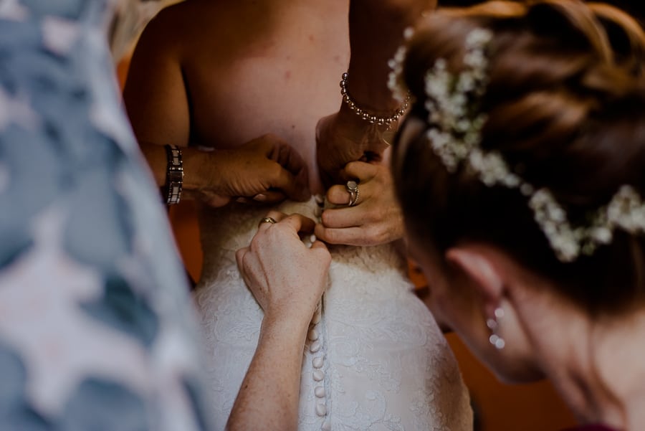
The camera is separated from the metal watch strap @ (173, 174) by 94cm.
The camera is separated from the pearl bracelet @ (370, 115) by 92cm.
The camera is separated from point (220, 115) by 100cm.
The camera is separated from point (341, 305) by 94cm.
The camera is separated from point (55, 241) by 57cm.
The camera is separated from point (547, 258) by 68cm.
